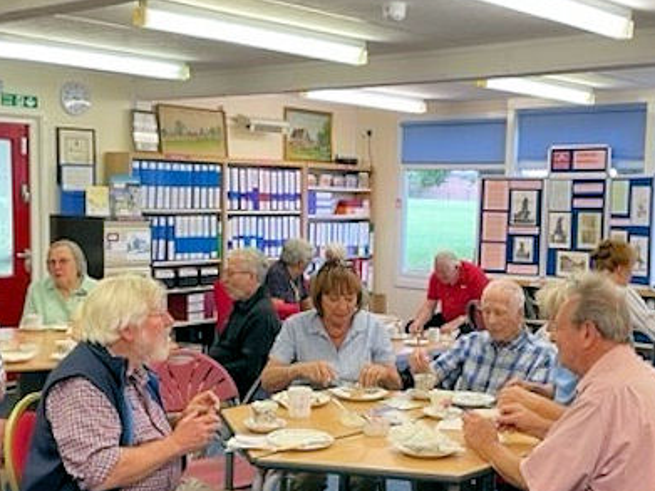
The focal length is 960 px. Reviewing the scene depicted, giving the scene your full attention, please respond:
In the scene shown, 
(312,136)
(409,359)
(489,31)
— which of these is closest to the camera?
(409,359)

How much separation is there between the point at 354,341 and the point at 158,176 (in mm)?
4602

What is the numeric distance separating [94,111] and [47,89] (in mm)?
445

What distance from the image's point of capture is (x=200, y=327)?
8.70m

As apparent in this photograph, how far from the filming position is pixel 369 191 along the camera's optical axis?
1062 centimetres

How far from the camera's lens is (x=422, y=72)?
6.69m

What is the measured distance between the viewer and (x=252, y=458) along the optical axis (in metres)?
2.72

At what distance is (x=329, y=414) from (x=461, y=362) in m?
0.71

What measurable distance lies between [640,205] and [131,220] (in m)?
4.36

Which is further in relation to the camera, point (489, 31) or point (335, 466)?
point (489, 31)

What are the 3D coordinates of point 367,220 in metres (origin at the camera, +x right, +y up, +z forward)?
(0.45, 0.27, 10.59)

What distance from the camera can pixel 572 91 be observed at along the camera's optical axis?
27.3 ft

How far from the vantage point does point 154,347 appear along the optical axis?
2.70 metres

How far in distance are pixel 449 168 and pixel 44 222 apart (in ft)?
14.4

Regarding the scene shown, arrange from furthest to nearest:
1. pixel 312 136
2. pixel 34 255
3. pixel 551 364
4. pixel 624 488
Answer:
pixel 312 136 > pixel 34 255 > pixel 551 364 > pixel 624 488

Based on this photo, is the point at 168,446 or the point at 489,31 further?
the point at 489,31

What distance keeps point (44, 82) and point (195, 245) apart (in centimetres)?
186

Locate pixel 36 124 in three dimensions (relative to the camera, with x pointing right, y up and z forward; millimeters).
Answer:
(-2317, 954, 7743)

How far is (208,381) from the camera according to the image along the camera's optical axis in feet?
12.7

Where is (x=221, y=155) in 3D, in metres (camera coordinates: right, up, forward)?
(-0.98, 0.84, 8.99)

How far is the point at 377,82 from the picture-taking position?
22.8ft

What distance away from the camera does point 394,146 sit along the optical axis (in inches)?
414

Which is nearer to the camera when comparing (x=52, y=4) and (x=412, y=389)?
(x=412, y=389)
